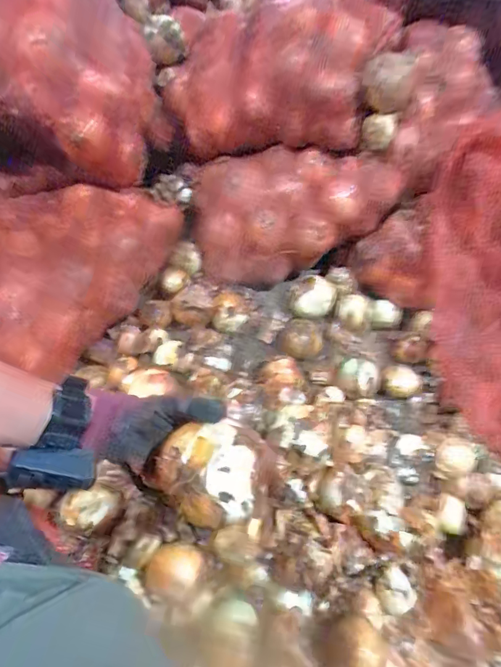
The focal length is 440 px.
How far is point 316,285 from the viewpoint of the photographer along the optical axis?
0.969 metres

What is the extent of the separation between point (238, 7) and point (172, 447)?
102.5 centimetres

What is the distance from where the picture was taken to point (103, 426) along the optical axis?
0.423 meters

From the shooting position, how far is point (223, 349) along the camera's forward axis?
85.4 centimetres

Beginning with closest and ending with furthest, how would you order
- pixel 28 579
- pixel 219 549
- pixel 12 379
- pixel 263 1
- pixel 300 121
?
pixel 28 579
pixel 12 379
pixel 219 549
pixel 263 1
pixel 300 121

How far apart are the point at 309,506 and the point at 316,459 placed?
75mm

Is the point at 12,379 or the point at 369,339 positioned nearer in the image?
the point at 12,379

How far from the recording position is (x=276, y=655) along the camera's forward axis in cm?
51.1

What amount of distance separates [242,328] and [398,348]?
1.082 ft

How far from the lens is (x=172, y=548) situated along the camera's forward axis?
1.869 feet

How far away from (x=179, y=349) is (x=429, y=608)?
56.4cm

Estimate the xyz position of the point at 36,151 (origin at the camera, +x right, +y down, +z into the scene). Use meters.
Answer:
(-0.382, -0.325, 0.783)

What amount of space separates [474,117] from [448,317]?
38.8cm

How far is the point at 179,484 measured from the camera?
367 millimetres

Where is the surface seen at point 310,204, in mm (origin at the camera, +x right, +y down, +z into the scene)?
(131, -283, 961)

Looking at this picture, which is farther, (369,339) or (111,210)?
(369,339)

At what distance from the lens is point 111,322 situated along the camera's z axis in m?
0.858

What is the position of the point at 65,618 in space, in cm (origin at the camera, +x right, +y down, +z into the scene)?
(-12.6, 19.4, 29.8)

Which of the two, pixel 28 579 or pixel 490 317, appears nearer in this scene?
pixel 28 579

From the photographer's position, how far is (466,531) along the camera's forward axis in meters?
0.723

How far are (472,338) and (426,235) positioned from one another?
230 mm

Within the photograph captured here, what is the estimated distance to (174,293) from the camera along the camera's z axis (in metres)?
0.942

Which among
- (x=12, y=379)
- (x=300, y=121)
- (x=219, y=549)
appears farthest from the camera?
(x=300, y=121)
